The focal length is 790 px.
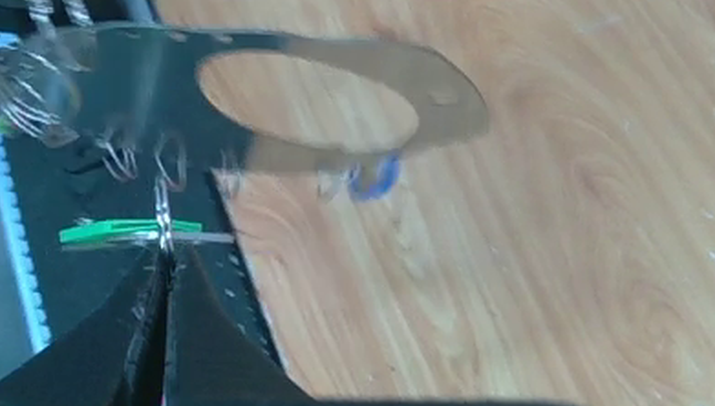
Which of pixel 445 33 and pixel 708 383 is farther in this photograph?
pixel 445 33

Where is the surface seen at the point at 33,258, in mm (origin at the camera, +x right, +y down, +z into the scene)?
(-189, 34, 438)

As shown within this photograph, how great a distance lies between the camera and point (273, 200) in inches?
16.84

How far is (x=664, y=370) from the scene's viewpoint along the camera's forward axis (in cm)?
38.2

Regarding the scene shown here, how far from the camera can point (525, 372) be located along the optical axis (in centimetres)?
38.9

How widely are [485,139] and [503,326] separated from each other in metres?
0.093

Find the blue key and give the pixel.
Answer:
(377, 180)

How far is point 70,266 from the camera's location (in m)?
0.433

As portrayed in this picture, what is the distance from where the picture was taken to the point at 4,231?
0.447m

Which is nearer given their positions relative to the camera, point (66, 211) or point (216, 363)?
point (216, 363)

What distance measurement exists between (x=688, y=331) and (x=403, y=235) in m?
0.131

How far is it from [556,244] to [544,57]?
0.314 ft

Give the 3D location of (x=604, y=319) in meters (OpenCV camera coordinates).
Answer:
(0.109, 0.052, 0.390)

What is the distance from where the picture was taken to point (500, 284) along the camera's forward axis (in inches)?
15.75

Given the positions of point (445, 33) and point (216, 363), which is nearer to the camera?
point (216, 363)

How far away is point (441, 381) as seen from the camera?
39.4 cm

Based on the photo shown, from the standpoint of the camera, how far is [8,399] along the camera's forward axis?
0.243 ft

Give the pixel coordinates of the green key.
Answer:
(134, 227)

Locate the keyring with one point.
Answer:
[256,99]

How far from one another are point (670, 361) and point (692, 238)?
0.056m
